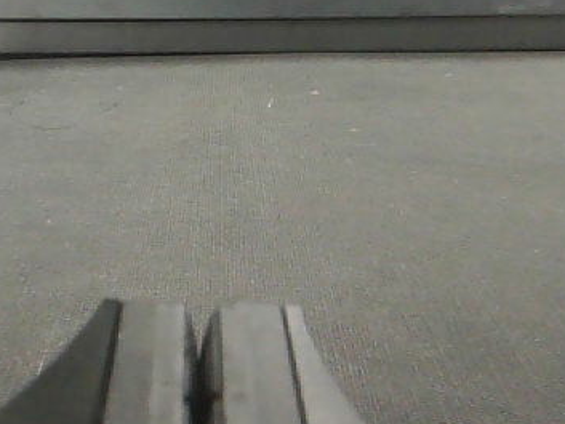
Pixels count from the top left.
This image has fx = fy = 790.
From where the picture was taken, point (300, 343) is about 10 centimeters away.
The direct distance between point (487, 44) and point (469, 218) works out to 51 centimeters.
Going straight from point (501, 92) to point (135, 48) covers 42 centimeters.
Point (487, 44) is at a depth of 98 centimeters.
